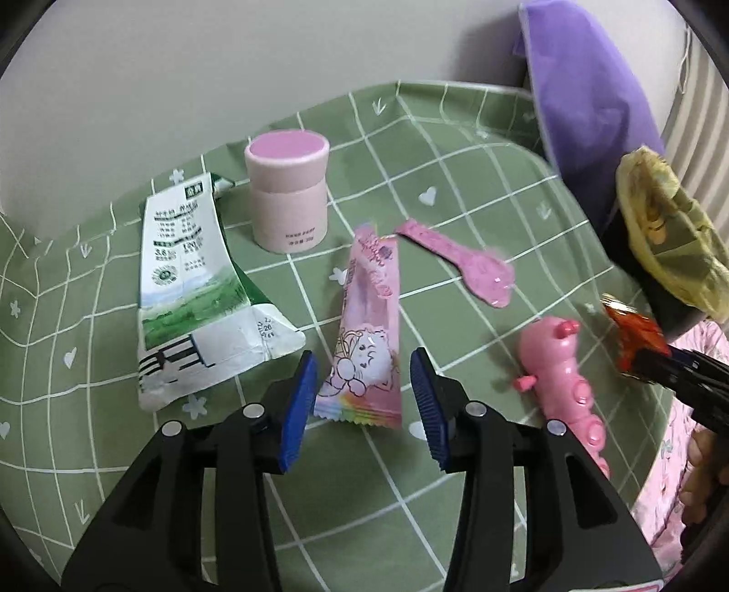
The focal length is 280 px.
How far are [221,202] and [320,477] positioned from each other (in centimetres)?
19.1

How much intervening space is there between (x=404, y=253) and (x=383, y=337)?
0.076m

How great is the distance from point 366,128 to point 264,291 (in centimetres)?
15.0

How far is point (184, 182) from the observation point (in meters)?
0.172

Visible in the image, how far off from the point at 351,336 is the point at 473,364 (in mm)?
71

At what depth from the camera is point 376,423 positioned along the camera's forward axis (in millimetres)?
113

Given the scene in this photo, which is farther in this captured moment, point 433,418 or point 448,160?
point 448,160

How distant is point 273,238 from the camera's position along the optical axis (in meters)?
0.158

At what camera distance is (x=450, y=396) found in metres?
0.085

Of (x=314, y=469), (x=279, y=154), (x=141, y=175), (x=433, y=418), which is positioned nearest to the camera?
(x=433, y=418)

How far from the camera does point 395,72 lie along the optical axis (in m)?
0.182

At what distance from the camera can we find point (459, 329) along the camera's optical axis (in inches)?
6.18

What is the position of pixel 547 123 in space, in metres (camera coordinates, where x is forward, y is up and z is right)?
(0.190, 0.166, 0.182)

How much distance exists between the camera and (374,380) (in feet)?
0.395

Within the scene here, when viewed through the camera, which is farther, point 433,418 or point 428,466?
point 428,466

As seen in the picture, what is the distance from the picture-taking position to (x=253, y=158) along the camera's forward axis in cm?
12.7

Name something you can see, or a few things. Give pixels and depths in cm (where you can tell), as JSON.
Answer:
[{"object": "closed pink round canister", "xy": [288, 191], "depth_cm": 13.4}, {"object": "pink caterpillar toy", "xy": [561, 374], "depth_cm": 11.8}, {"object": "yellow bag", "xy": [670, 237]}, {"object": "pink plastic spoon", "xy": [474, 269], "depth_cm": 18.4}, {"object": "pink snack wrapper", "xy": [365, 337], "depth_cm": 12.9}, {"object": "green checked cloth", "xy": [456, 182], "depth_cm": 19.4}]

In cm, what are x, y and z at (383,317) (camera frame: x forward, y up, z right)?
(13.4, -1.2, 1.1)
